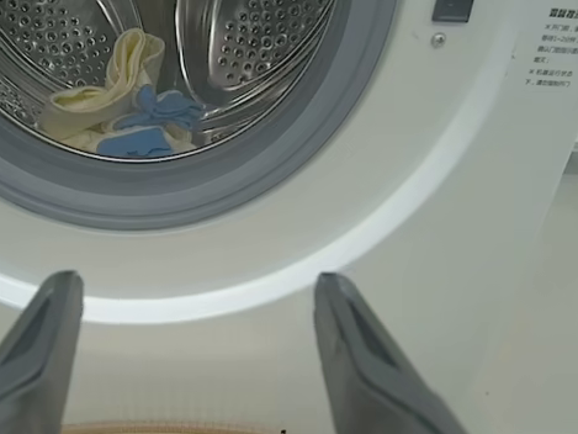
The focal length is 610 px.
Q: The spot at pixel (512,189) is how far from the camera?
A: approx. 43.0 centimetres
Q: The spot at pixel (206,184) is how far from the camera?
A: approx. 42.6 centimetres
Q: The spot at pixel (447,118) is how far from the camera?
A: approx. 40.9 centimetres
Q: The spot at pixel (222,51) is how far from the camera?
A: approx. 64.6 centimetres
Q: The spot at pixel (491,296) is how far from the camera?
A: approx. 48.4 centimetres
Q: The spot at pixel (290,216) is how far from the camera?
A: approx. 44.8 centimetres
